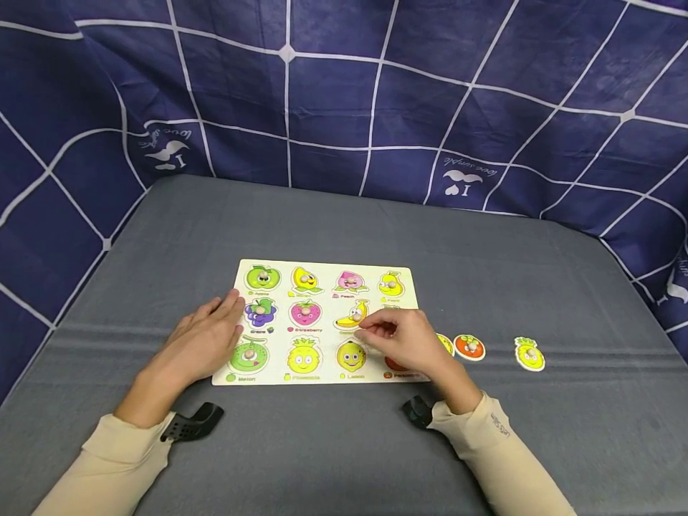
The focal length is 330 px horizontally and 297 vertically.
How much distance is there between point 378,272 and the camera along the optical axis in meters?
0.587

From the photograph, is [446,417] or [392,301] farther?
[392,301]

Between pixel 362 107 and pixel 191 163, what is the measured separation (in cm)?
35.7

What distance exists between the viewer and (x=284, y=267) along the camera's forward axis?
1.869ft

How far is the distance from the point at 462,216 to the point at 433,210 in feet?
0.230

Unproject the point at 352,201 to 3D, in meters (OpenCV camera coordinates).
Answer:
(0.020, -0.138, 0.722)

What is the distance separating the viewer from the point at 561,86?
49.2 centimetres

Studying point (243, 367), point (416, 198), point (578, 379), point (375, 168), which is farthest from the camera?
point (416, 198)

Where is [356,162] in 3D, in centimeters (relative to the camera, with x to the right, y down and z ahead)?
(2.4, -20.6, 64.0)

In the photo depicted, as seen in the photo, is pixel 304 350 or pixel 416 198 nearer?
pixel 304 350

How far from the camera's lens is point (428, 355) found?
384mm

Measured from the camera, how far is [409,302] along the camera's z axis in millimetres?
554

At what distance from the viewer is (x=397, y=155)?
663 millimetres

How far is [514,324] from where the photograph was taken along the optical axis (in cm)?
55.8

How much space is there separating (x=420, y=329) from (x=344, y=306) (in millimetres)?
166

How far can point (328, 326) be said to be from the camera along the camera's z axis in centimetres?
50.5

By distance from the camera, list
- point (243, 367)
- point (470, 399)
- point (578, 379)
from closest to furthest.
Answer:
point (470, 399), point (243, 367), point (578, 379)

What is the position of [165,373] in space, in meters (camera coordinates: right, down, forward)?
(-0.187, 0.135, 0.365)

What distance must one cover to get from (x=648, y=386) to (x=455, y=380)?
40.0 cm

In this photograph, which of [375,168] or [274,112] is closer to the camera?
[274,112]

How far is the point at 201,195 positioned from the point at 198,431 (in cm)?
46.3

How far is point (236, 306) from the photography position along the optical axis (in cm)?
49.4

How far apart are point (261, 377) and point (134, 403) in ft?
0.460
